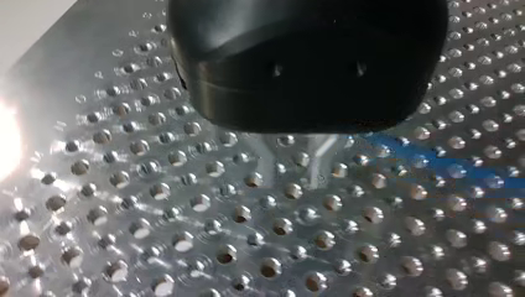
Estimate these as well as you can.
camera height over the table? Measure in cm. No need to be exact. 16
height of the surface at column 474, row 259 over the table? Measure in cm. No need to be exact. 0
